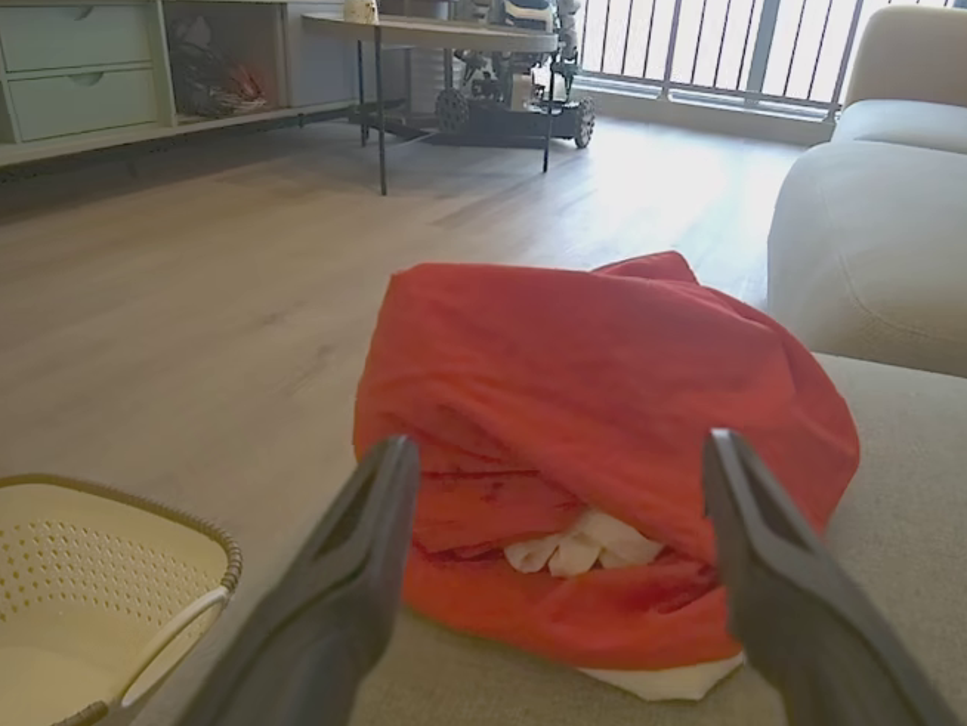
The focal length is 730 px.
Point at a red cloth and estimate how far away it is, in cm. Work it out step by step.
Location: (558, 379)
Opposite edges: (598, 271), (617, 667)
Size in the image = √((617 − 598)² + (667 − 271)²) = 396 px
Real size ≈ 14.4 cm
Depth = focal length × real size / size in the image = 730 × 14.4 / 396 = 26.5 cm
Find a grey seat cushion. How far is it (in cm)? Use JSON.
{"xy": [945, 127], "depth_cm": 180.1}
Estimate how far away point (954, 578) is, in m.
0.303
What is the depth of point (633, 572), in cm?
26.7
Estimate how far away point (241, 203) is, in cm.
191.9
